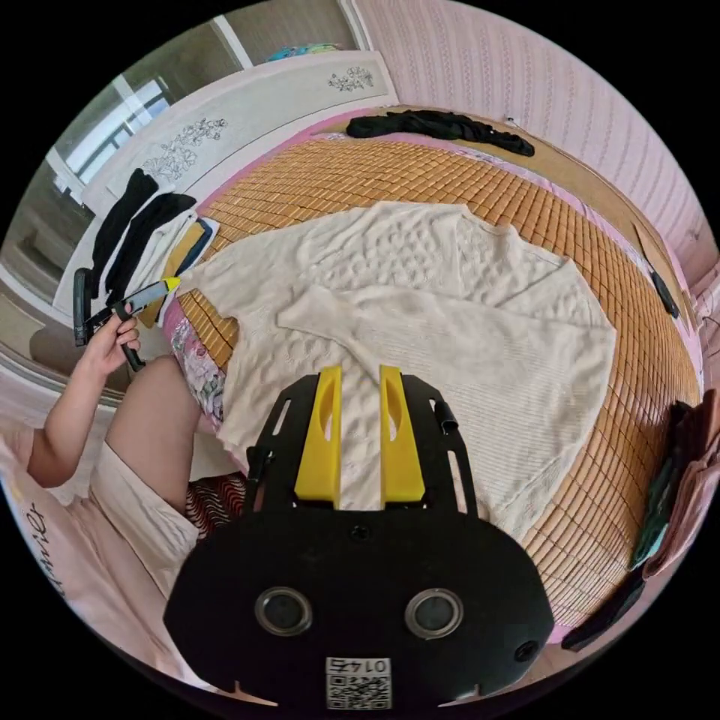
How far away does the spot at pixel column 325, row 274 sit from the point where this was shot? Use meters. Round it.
It's about 0.29 meters away.
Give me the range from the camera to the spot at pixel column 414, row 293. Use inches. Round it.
The depth is 10 inches.
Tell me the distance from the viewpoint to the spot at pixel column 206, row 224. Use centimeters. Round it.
38 centimeters from the camera.
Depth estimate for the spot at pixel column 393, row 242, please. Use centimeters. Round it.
It's roughly 29 centimeters from the lens.
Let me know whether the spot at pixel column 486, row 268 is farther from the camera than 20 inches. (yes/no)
no
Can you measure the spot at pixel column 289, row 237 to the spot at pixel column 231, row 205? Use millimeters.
About 403 millimeters, straight-line.
